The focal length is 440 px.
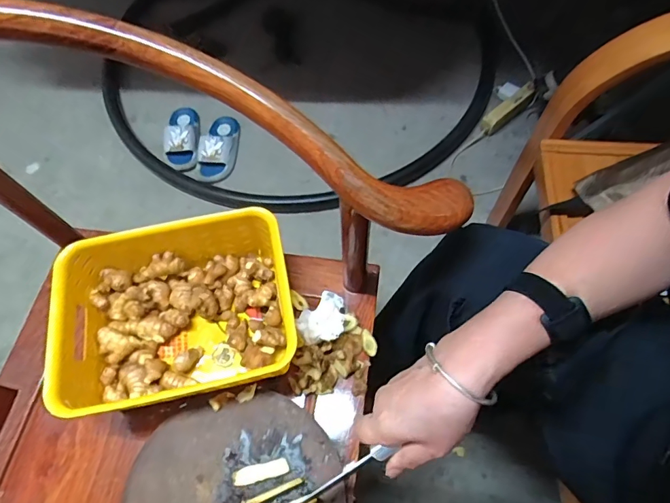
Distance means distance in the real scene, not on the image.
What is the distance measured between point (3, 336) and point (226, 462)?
2.618 feet

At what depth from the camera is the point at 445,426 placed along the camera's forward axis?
330mm

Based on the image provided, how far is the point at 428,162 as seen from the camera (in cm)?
115.2

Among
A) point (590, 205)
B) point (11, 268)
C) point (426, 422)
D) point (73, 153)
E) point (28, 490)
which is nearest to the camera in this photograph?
point (426, 422)

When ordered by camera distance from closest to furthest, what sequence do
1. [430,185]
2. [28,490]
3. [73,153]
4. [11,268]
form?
[430,185], [28,490], [11,268], [73,153]

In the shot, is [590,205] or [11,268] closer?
[590,205]

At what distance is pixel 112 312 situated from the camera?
0.544m

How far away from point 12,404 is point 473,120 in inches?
44.94

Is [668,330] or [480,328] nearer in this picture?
[480,328]

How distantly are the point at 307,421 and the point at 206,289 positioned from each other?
20.9 cm

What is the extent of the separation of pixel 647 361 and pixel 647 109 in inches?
29.71

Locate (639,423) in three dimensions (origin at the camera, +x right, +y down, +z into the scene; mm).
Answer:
(273, 154, 391)

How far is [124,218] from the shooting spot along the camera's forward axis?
1.167 m

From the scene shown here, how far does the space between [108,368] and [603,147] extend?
78.4 centimetres

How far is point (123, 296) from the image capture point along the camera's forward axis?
0.546 m

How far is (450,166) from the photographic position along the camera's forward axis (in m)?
1.164

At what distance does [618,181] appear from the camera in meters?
0.598

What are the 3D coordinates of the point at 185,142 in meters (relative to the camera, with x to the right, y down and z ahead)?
(-0.400, -0.292, 1.170)

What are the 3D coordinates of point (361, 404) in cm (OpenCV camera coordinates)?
(3.1, 17.9, 50.9)

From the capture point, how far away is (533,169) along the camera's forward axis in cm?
77.6

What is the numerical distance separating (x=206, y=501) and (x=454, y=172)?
97.5 centimetres

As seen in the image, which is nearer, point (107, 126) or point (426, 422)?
point (426, 422)

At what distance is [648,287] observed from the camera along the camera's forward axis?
341mm
